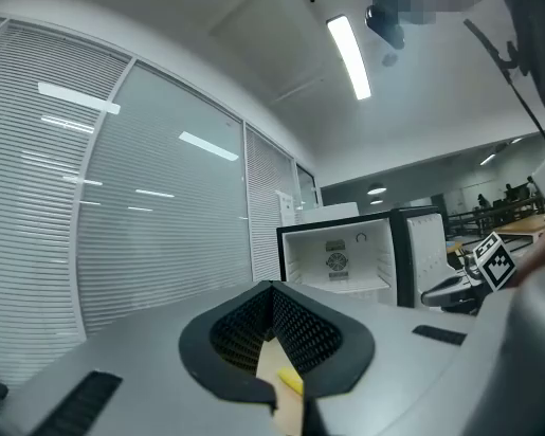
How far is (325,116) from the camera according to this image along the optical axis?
8.571 feet

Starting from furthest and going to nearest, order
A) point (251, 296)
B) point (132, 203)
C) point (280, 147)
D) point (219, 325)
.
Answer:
point (280, 147)
point (132, 203)
point (251, 296)
point (219, 325)

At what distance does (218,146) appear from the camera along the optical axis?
3.747 feet

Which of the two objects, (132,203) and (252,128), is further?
(252,128)

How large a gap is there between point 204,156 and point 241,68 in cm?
157.8

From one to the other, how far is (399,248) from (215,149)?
1.248m

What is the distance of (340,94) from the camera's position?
6.883 ft

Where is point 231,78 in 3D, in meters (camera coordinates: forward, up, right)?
(1.348, 1.519, -0.451)

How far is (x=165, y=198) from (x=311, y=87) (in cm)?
258.6

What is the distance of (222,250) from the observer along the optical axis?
1.055 meters

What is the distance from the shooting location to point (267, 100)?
1921 millimetres

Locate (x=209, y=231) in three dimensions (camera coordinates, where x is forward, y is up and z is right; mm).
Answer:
(988, -89, -407)

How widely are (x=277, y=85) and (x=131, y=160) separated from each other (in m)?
2.378

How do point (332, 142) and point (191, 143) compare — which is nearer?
point (191, 143)

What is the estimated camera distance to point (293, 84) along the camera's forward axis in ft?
6.472

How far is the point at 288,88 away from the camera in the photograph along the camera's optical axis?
2.049 metres

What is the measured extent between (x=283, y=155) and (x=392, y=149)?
6.661ft

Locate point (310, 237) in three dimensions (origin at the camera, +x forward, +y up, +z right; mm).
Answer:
(766, -96, 184)

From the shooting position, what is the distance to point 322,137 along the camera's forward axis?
2.972 meters

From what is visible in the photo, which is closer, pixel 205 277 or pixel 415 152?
pixel 205 277

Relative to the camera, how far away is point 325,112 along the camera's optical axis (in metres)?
2.508

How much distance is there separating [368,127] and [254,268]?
123.77 inches

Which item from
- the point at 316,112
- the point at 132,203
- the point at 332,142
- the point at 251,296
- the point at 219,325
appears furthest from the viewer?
the point at 332,142
